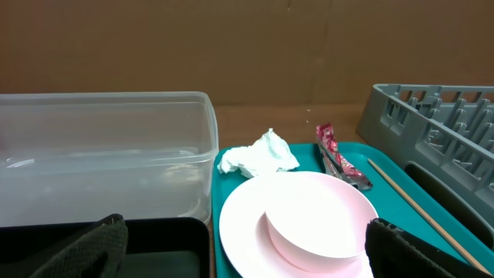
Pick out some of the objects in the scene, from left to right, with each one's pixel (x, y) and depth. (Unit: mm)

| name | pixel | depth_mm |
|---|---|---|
| clear plastic container | [65, 157] | 391 |
| black plastic tray | [160, 247] | 261 |
| pink plate | [245, 239] | 274 |
| white crumpled tissue | [270, 154] | 404 |
| pink bowl | [318, 222] | 303 |
| red snack wrapper | [325, 134] | 421 |
| teal tray | [389, 205] | 348 |
| gray dish rack | [445, 132] | 344 |
| wooden chopstick | [446, 235] | 302 |

